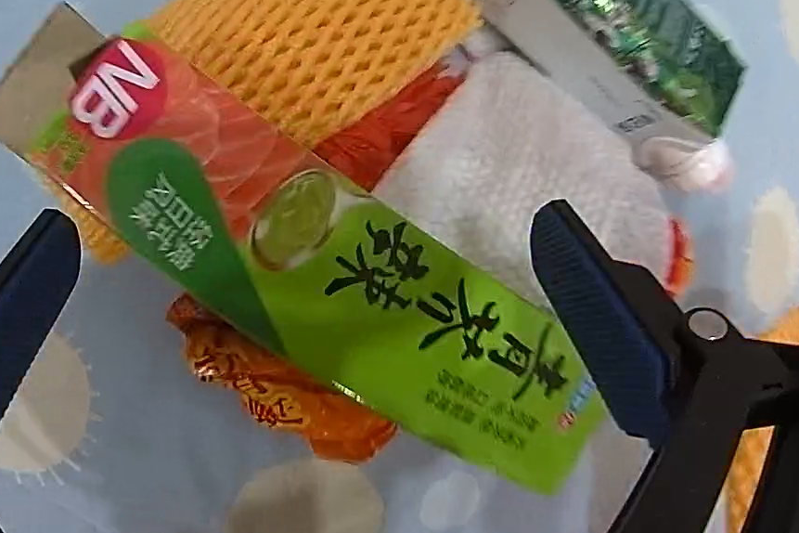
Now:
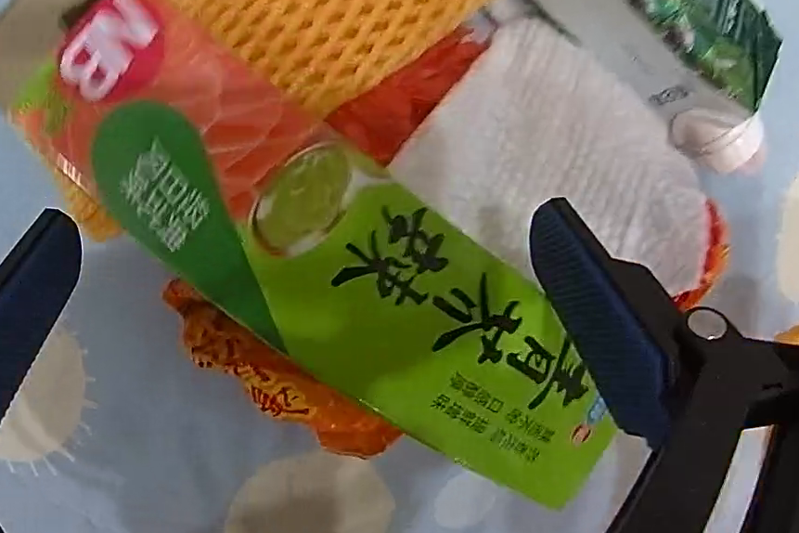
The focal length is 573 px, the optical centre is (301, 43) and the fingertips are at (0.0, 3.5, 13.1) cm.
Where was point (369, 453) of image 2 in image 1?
[359, 459]
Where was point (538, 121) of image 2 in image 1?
[510, 149]
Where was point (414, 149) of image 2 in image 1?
[394, 178]
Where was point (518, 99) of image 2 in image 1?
[491, 130]
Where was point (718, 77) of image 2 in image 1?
[681, 105]
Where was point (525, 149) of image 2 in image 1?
[498, 174]
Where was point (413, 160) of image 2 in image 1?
[393, 187]
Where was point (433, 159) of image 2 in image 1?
[412, 186]
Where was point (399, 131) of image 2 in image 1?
[380, 161]
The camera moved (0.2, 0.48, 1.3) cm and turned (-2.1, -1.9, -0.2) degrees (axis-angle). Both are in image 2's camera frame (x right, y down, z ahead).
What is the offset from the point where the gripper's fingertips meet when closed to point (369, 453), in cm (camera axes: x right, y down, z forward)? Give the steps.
Same point in image 1: (359, 459)
Lens distortion: too large to triangulate
Depth by eye ~ 12.8 cm
Right of the camera ~ 1.9 cm
Down from the camera ~ 11.4 cm
Offset = (right, down, depth) - fingertips = (1.9, 11.4, 12.8) - (0.0, 3.5, 13.1) = (1.9, 7.9, -0.3) cm
Between the fingers? no
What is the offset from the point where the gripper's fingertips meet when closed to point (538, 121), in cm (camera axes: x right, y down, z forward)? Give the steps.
Same point in image 1: (510, 149)
Lens distortion: too large to triangulate
Depth by eye ~ 14.5 cm
Right of the camera ~ 6.4 cm
Down from the camera ~ 2.1 cm
Offset = (right, down, depth) - fingertips = (6.4, 2.1, 14.5) - (0.0, 3.5, 13.1) = (6.4, -1.4, 1.4) cm
Between the fingers? no
